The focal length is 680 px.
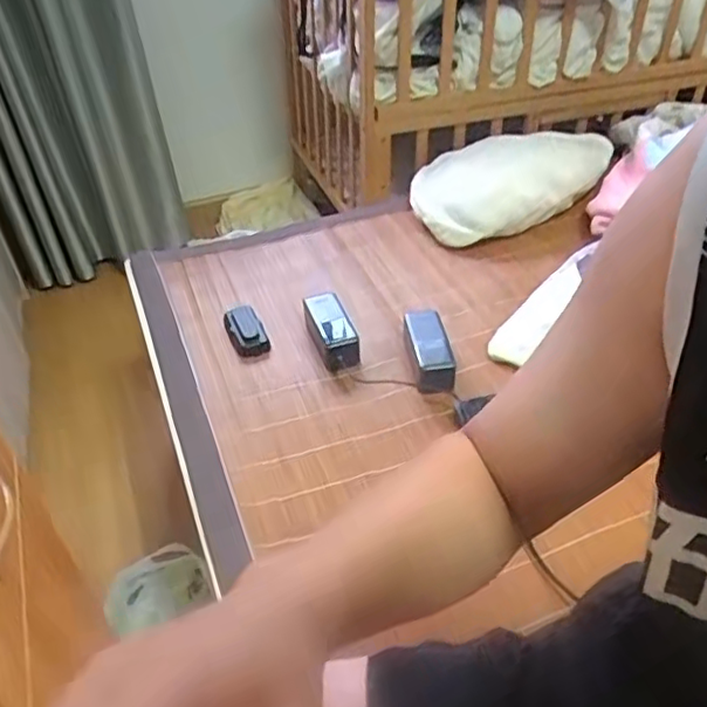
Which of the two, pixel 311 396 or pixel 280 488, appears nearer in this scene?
pixel 280 488

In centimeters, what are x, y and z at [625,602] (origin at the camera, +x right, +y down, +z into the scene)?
(20.0, 18.3, 49.7)

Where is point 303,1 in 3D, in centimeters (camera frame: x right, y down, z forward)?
(-9.8, -69.4, 133.2)

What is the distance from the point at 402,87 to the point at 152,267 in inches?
22.63

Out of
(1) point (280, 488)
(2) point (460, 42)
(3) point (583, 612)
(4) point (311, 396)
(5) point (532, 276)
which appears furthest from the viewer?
(2) point (460, 42)

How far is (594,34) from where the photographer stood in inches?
53.17

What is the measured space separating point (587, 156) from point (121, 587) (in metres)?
1.08

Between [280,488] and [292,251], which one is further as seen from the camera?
[292,251]

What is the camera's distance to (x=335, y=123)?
4.823 ft

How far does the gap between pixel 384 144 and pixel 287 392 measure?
61.0 cm

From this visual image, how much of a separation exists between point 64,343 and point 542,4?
111.5 centimetres

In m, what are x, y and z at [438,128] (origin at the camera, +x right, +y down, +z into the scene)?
(0.173, -0.460, 1.378)

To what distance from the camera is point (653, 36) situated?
139.9cm

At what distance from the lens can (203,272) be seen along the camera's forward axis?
44.93 inches

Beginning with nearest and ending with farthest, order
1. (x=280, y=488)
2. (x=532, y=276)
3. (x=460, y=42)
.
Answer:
1. (x=280, y=488)
2. (x=532, y=276)
3. (x=460, y=42)

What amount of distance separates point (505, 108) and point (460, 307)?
54.8 centimetres

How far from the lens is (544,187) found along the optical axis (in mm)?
1222

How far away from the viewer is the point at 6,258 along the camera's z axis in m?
1.71

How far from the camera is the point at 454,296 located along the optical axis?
1.12 m

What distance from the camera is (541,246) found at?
1.21 m

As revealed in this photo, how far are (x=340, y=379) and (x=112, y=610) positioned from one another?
0.45m

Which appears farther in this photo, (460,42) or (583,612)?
(460,42)

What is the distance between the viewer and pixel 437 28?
1.24 meters
